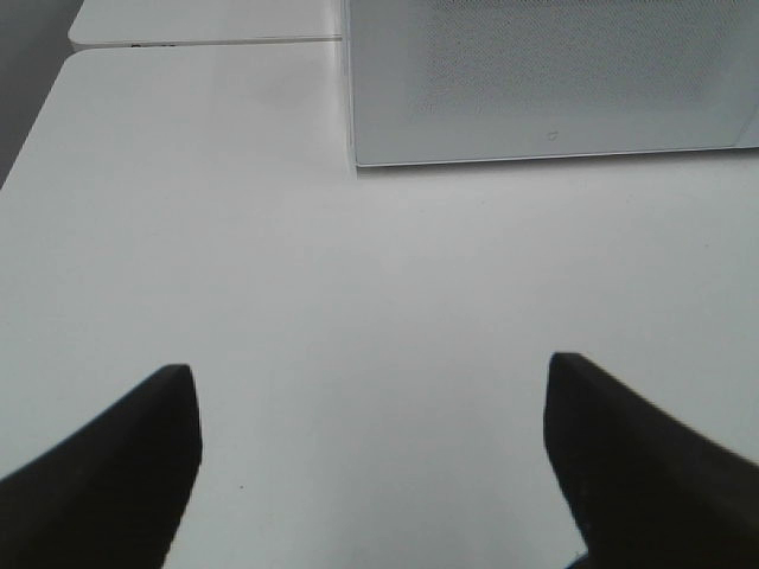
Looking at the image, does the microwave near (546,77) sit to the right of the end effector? yes
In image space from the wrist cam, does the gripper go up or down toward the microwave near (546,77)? up
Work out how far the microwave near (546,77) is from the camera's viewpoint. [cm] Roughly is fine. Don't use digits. forty-seven centimetres
